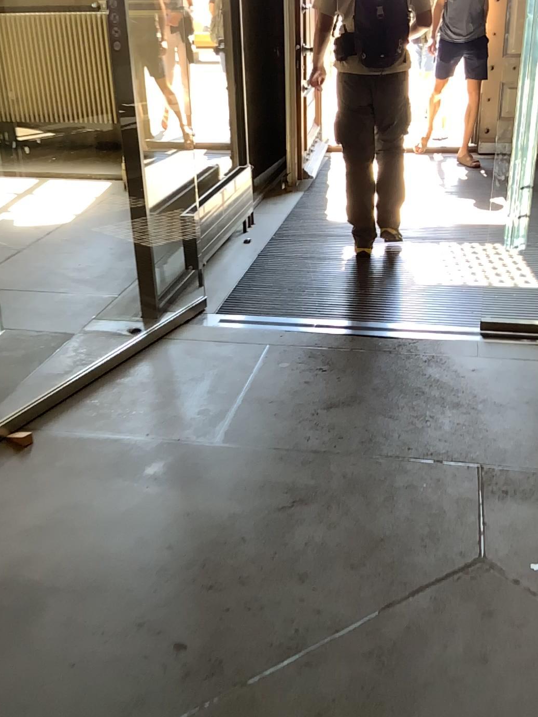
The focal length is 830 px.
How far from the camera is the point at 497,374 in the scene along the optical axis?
10.6 ft

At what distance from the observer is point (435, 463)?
2.67 metres

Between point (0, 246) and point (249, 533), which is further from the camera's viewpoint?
point (0, 246)

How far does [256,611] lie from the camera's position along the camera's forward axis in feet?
6.84

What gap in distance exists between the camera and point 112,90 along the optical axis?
353 cm

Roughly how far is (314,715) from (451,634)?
0.41 meters

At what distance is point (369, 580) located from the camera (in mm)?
2178

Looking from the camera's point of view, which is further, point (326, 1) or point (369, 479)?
point (326, 1)

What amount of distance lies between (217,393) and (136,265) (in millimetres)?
920

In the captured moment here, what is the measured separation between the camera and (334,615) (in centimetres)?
206

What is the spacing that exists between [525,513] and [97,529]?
4.11 feet

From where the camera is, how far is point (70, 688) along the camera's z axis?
1884mm

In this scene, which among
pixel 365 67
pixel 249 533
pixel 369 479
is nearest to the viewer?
pixel 249 533

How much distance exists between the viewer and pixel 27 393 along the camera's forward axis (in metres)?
3.19

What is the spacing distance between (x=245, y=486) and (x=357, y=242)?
2.20 m

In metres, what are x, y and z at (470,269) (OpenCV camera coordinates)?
(1.08, -0.48, 4.37)

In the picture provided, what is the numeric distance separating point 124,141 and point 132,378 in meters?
1.04

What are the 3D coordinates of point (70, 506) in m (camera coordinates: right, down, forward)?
(-0.60, 0.45, 2.54)

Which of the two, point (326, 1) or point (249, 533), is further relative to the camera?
point (326, 1)

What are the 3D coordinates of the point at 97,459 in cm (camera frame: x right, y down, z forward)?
(-57, 34, 278)

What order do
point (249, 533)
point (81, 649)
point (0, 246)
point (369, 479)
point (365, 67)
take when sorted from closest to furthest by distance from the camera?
point (81, 649) → point (249, 533) → point (369, 479) → point (365, 67) → point (0, 246)

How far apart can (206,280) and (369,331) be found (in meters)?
1.05

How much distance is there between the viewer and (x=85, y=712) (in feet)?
5.98
